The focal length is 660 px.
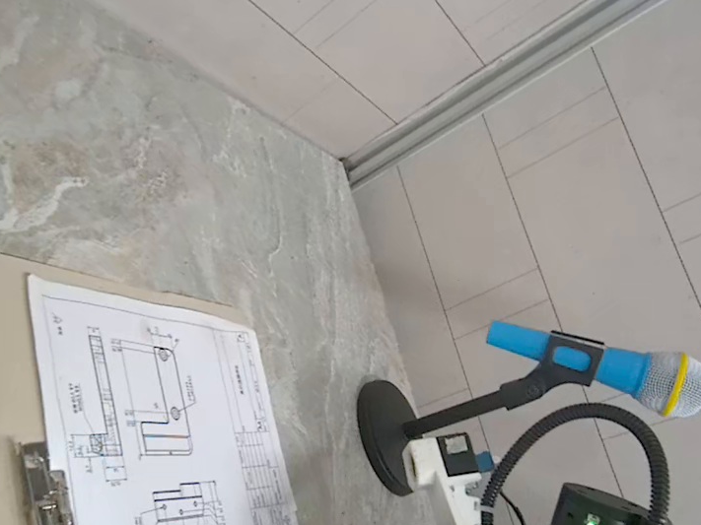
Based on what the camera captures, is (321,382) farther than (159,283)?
Yes

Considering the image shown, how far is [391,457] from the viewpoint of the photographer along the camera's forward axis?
64.0cm

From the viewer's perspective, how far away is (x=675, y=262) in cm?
74.3

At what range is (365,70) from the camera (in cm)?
78.5

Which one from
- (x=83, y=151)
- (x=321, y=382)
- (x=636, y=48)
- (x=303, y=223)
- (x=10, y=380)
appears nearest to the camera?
(x=10, y=380)

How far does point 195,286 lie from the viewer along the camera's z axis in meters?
0.504

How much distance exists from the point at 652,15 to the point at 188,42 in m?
0.509

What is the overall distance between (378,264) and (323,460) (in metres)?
0.388

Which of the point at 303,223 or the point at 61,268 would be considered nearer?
the point at 61,268

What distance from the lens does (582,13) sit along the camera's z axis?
0.817 metres

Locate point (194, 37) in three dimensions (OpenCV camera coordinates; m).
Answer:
(-0.153, -0.195, 0.644)

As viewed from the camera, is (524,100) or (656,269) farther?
(524,100)

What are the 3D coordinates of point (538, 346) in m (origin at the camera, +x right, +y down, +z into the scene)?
(0.162, 0.074, 0.599)

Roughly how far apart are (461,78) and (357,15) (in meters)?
0.203

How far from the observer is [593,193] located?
2.613 ft

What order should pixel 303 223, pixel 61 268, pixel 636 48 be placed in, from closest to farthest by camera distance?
pixel 61 268
pixel 303 223
pixel 636 48

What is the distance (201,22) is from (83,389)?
0.388 m

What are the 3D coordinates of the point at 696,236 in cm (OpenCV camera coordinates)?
(35.4, -1.8, 73.9)

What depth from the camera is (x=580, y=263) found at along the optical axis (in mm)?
789

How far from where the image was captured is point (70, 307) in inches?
15.13

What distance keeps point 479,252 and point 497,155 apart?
0.113 metres

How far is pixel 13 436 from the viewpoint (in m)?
0.315

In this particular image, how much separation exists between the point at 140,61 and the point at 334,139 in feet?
1.151
